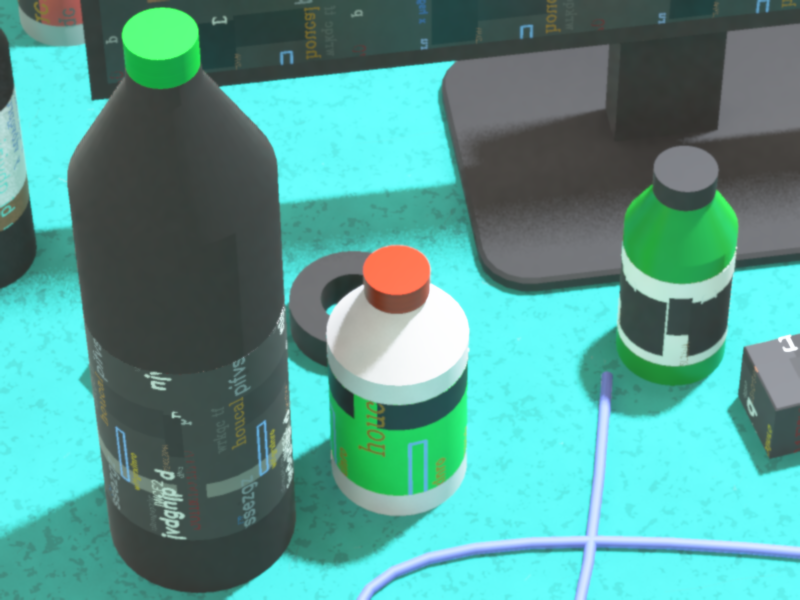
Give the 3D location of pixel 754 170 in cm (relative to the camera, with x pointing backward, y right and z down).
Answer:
(-158.9, 18.3, -6.7)

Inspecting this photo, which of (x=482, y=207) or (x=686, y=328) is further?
(x=482, y=207)

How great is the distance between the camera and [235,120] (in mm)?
1255

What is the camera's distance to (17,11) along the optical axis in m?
1.689

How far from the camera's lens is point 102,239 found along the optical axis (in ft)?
4.130

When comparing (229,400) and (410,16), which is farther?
(410,16)

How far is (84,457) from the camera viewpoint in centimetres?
147.7

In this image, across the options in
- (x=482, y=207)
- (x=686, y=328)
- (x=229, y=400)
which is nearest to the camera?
(x=229, y=400)

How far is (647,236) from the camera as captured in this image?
4.735 feet

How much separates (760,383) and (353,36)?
10.29 inches

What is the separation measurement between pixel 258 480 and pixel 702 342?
242mm

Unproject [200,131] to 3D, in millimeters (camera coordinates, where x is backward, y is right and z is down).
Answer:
(-1237, -80, -68)

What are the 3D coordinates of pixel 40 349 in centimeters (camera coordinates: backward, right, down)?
(-152.3, -17.8, 2.5)

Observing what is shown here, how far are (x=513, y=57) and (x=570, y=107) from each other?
4.8cm

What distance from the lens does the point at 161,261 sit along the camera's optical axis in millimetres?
1255

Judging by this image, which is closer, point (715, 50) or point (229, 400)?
point (229, 400)

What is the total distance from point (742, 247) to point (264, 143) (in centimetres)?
36.0

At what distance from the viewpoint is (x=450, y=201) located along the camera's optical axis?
158.9 cm

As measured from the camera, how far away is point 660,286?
1.454 m

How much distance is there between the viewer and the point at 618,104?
1584 millimetres

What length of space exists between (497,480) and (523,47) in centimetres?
22.2

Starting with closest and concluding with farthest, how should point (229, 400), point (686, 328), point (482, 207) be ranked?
point (229, 400) < point (686, 328) < point (482, 207)

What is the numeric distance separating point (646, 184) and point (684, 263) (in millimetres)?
149
